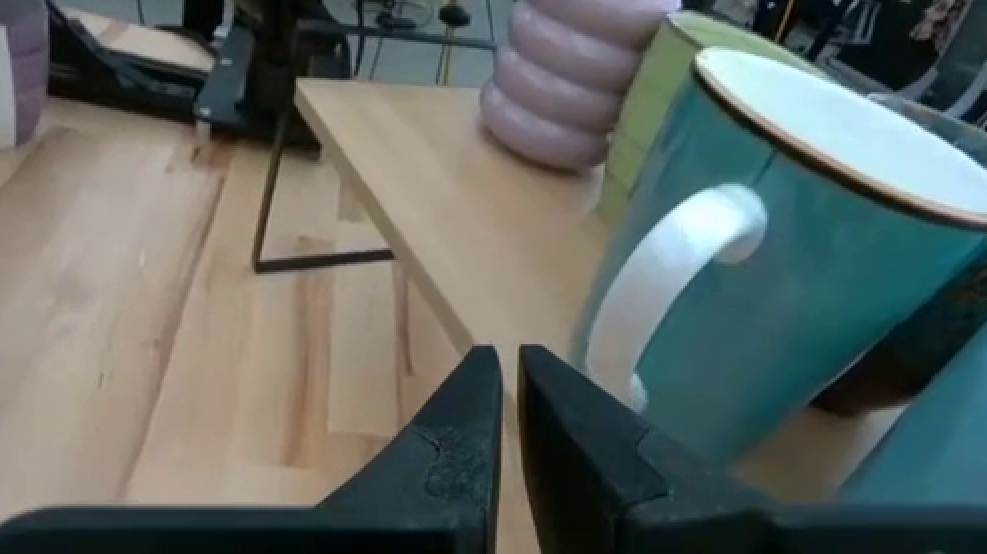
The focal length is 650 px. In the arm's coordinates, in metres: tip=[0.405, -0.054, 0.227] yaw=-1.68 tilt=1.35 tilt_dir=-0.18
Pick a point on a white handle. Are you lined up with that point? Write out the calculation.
White handle: at (712, 227)
Spot straight below the gripper: below the picture
Offset right in the picture ~ 0.051 m
Offset up in the picture ~ 0.054 m
Picture right, in the arm's axes = (cos(yaw), sin(yaw)) = (cos(-1.68), sin(-1.68)) = (-0.109, -0.994)
Picture up, in the arm's axes = (-sin(yaw), cos(yaw)) = (0.994, -0.109)
Move = offset right * picture right + offset up * picture up = 0.051 * (-0.109, -0.994) + 0.054 * (0.994, -0.109) = (0.048, -0.057) m
New position = tip + move = (0.405, -0.054) + (0.048, -0.057) = (0.453, -0.111) m
Distance to move = sqrt(0.048**2 + (-0.057)**2) = 0.075 m
Lined up (within 0.02 m)? 0.075 >= 0.02, so no
